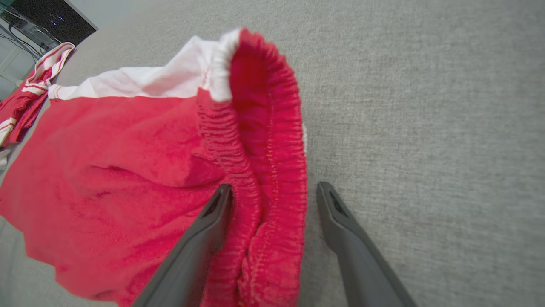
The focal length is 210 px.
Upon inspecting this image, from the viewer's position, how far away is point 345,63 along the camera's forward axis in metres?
0.119

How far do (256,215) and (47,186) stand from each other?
0.539 ft

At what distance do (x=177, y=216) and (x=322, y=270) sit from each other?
0.072m

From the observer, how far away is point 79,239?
11.7 centimetres

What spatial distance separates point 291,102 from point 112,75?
0.155 meters

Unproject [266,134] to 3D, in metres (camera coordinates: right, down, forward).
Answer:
(-0.002, -0.007, 0.088)

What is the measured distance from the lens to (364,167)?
89 millimetres

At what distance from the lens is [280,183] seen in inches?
3.46

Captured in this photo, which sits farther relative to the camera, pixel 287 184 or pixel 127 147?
pixel 127 147

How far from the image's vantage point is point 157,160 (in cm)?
10.6

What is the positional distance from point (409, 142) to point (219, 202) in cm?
8.3

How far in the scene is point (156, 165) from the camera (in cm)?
10.5

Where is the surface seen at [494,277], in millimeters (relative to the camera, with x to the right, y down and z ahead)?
(70, 39, 62)

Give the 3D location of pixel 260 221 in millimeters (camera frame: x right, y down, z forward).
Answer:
(-5, 30, 92)

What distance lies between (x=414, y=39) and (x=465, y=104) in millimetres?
48

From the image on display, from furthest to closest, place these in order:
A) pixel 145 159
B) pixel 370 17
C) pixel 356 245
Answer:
pixel 370 17, pixel 145 159, pixel 356 245

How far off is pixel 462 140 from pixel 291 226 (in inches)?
2.99

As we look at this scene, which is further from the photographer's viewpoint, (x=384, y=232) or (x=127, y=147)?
(x=127, y=147)

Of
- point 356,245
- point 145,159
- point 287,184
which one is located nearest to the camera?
point 356,245

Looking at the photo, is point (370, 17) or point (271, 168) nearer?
point (271, 168)

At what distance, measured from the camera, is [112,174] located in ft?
0.389

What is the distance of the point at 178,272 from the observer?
0.060 metres

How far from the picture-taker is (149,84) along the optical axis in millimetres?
131
